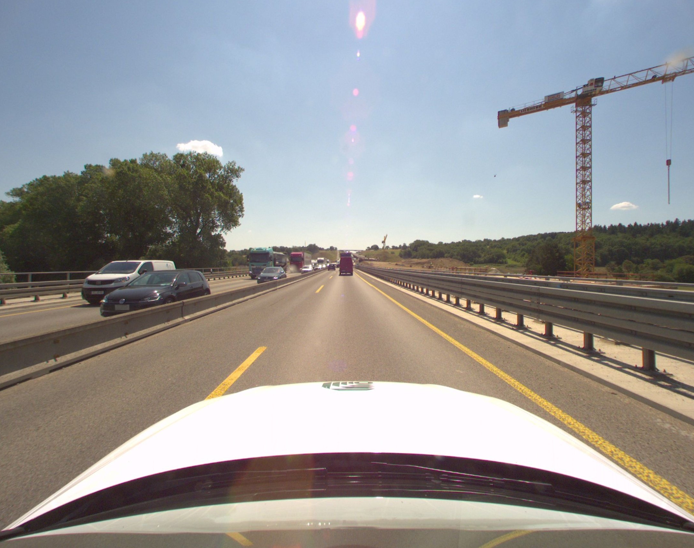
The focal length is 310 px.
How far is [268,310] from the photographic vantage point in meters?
10.6

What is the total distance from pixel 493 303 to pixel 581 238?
2493 inches

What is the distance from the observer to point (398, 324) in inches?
313

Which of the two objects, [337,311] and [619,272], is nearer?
[337,311]

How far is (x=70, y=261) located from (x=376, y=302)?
87.7 meters

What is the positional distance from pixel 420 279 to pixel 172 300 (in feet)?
35.2

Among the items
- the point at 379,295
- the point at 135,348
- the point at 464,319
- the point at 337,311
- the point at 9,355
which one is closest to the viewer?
the point at 9,355

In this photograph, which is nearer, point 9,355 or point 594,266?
point 9,355

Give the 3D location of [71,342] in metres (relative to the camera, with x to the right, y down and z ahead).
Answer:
(-4.46, 1.09, 5.02)

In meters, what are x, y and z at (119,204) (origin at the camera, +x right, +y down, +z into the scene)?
(-44.67, -13.48, 59.93)

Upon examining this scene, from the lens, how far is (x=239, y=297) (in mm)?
13140

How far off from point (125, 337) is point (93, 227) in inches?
3307

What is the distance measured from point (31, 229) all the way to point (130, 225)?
27.5 metres

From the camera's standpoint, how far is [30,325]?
27.4 ft

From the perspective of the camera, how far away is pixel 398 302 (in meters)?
12.7

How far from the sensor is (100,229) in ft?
202

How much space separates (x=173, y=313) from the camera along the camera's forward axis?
26.3ft

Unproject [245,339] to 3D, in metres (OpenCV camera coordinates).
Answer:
(-2.14, 1.35, 6.52)

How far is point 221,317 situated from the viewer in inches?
368

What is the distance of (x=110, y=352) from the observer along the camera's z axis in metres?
5.60

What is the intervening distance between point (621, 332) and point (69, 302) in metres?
19.0

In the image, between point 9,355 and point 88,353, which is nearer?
point 9,355

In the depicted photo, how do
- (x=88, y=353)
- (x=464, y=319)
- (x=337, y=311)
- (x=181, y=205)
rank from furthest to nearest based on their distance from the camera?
(x=181, y=205) > (x=337, y=311) > (x=464, y=319) > (x=88, y=353)
